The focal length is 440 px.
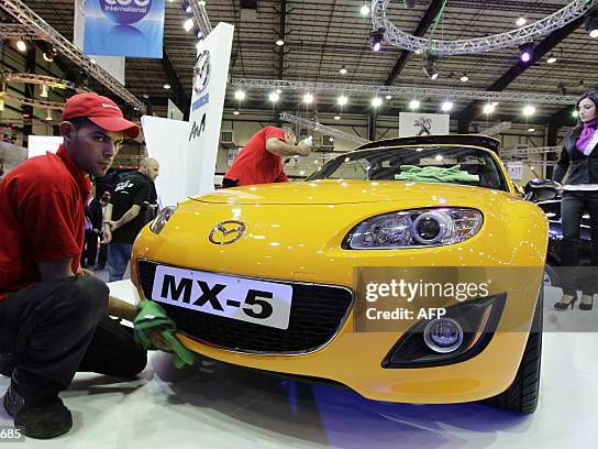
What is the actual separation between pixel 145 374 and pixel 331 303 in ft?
3.16

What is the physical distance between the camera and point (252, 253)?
4.21ft

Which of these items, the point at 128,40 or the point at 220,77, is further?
the point at 128,40

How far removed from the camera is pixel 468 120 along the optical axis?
61.5 ft

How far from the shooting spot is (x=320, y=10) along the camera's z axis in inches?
454

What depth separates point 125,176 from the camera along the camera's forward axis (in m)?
3.98

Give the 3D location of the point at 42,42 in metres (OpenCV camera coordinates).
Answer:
(-7.94, -5.63, 13.64)

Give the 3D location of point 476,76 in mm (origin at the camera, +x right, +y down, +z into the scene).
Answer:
(6090, -5076, 15359)

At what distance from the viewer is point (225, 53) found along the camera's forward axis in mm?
3819

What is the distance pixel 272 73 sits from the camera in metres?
15.5

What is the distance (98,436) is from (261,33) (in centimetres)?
1306

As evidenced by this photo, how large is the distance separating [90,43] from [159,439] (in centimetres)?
582

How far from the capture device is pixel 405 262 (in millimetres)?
1191

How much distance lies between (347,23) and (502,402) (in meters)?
12.2

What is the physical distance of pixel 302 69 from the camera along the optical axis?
50.0ft

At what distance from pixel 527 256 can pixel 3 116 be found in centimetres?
1906

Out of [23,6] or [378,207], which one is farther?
[23,6]

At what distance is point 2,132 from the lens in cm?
1470

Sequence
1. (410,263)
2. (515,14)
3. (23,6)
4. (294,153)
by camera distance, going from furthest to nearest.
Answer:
(515,14), (23,6), (294,153), (410,263)

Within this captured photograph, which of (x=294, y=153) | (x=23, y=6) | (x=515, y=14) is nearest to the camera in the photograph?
(x=294, y=153)

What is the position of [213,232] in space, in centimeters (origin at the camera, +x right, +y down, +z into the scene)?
(-27, 3, 141)

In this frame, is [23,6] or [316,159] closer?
[23,6]

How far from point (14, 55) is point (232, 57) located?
324 inches
